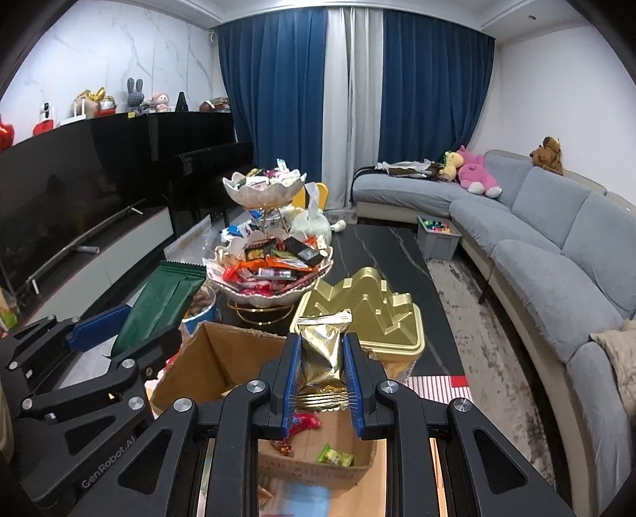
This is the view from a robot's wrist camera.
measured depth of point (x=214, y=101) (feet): 6.3
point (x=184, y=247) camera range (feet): 1.7
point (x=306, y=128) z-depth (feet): 6.9
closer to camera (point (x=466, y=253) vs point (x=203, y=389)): point (x=203, y=389)
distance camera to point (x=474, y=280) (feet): 4.5
